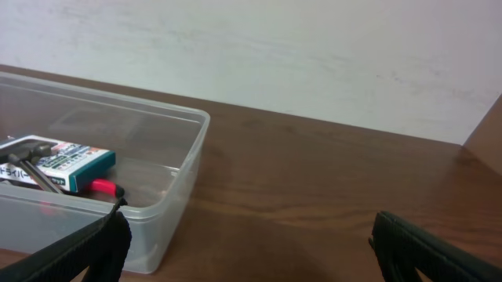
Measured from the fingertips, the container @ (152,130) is 11.5 in away.
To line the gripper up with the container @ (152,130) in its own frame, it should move 5.3 in left and 2.5 in down.
